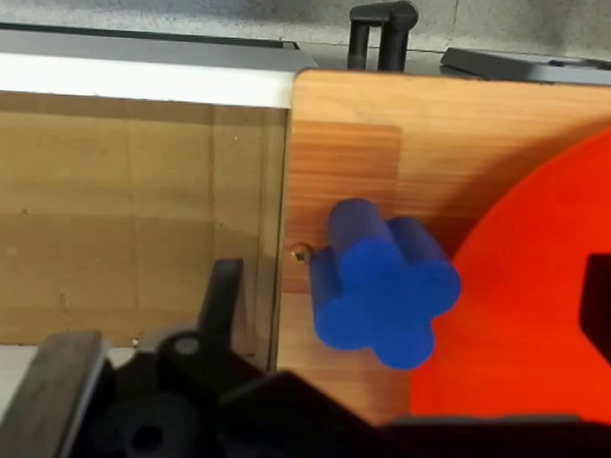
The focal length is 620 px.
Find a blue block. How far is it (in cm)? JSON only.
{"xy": [383, 276], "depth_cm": 18.4}
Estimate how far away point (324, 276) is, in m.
0.200
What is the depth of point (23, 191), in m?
0.312
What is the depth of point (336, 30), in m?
0.796
